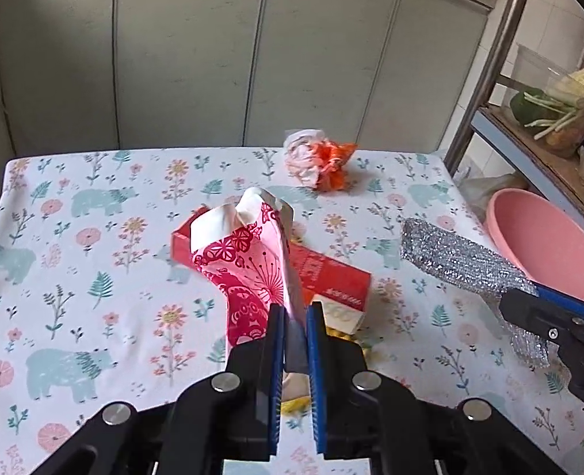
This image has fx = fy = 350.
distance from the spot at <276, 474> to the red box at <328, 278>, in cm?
My estimate is 13.0 cm.

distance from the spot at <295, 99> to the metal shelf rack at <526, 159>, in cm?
My estimate is 71.7 cm.

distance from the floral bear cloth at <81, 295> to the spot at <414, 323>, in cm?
My estimate is 25.5 cm.

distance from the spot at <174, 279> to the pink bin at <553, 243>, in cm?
My estimate is 53.3 cm.

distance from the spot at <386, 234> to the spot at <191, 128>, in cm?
My estimate is 85.8 cm.

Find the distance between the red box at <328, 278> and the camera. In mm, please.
Its depth is about 234 mm.

